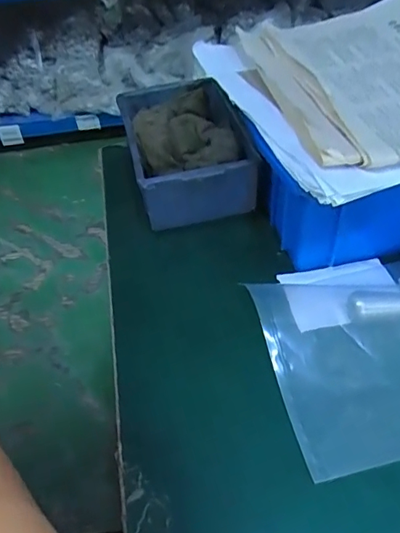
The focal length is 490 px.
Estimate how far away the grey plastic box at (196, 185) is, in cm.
41.5
